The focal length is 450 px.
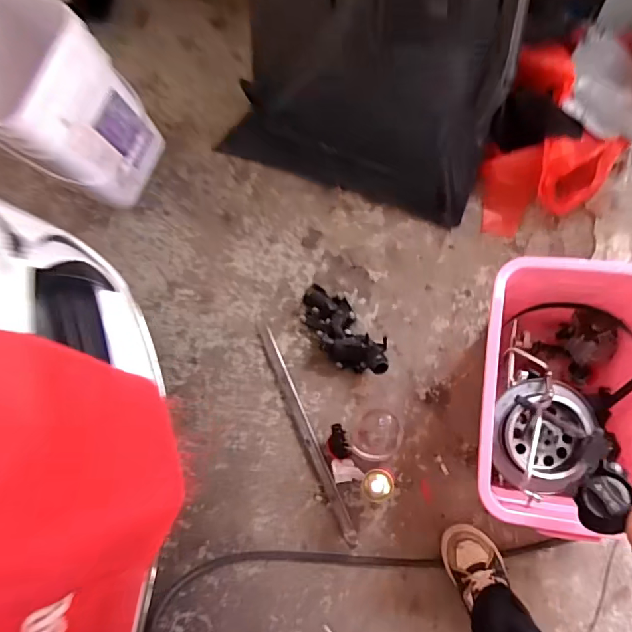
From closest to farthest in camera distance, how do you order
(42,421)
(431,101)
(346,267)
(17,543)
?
(17,543) < (42,421) < (431,101) < (346,267)

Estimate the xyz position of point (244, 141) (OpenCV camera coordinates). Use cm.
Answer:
(-17.4, -44.2, 125.8)

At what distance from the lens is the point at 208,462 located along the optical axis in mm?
1087

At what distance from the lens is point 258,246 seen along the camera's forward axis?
1.202 meters

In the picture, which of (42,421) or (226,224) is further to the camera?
(226,224)

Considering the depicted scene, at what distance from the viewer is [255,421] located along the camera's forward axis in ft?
3.583

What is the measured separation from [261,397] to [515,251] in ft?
2.367

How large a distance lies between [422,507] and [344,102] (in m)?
0.929

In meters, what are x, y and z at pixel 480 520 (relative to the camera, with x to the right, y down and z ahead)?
(0.372, 0.462, 0.930)

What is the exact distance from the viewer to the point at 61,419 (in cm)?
61.2

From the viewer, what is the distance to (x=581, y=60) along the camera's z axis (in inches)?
41.87

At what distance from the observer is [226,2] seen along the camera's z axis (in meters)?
1.435

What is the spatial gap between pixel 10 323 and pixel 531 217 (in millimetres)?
1045

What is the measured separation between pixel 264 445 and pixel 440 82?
894 millimetres

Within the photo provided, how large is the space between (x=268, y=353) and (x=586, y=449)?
724 millimetres

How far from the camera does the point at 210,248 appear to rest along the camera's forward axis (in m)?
1.233

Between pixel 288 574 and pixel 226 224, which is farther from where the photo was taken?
pixel 226 224

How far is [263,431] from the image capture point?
1080 mm

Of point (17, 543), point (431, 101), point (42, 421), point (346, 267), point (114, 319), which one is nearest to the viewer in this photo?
point (17, 543)

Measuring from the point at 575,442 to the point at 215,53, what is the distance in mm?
1398

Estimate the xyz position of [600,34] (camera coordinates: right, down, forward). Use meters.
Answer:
(0.697, -0.673, 1.087)

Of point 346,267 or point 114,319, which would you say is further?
point 346,267

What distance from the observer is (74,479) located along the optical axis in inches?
24.01
